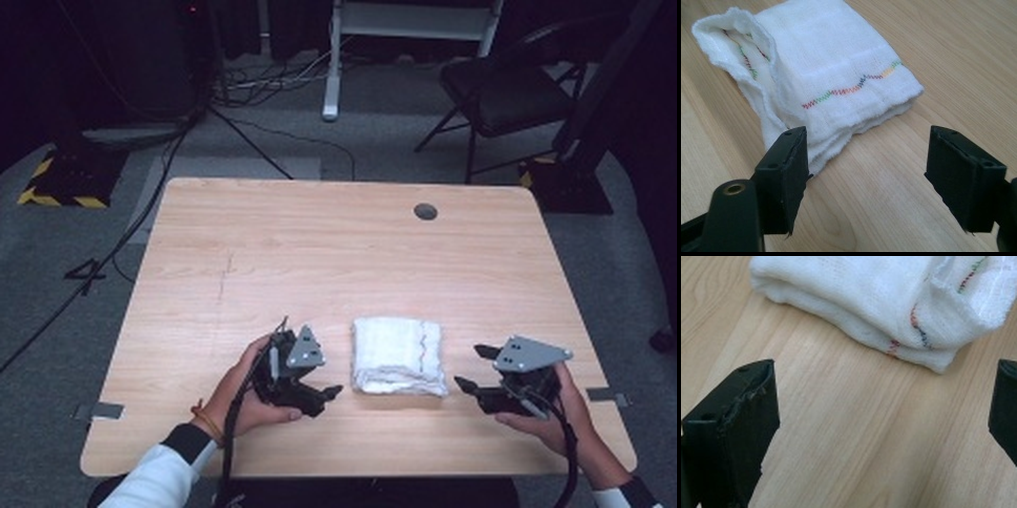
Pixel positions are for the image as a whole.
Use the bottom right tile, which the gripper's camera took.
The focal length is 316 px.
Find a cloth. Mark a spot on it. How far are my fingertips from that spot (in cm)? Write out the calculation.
Where the fingertips would meet: at (891, 406), depth: about 11.2 cm
Cloth: at (897, 279), depth: about 15.0 cm
Forward = object depth - fingertip depth = 15.0 - 11.2 = 3.8 cm
Right of the fingertips: about 0.6 cm
Down from the fingertips: about -5.8 cm
Distance = sqrt(forward^2 + right^2 + down^2) = sqrt(3.8^2 + 0.6^2 + (-5.8)^2) = 7.0 cm
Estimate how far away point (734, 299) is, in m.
0.190
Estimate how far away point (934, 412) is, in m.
0.151
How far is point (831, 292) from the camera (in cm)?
15.7
